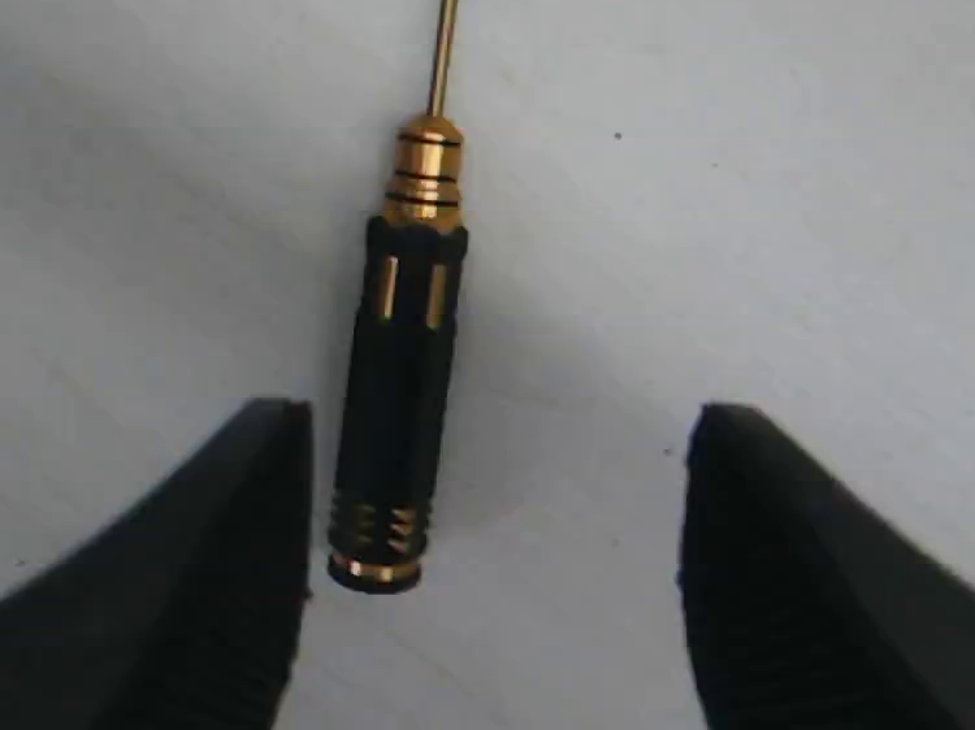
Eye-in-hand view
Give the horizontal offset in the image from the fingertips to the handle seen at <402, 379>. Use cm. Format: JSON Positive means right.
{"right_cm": -1.7}
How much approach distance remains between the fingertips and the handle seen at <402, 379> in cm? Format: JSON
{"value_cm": 8.1}
